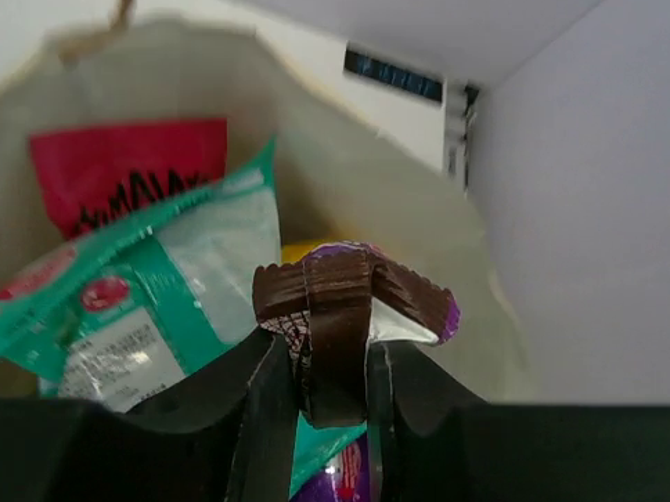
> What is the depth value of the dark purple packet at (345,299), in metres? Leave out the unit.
0.116
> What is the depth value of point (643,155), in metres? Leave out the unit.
0.378
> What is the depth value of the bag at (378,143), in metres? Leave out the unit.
0.213
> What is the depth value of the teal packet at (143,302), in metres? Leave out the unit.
0.204
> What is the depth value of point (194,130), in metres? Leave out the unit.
0.233
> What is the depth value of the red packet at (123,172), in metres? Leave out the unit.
0.216
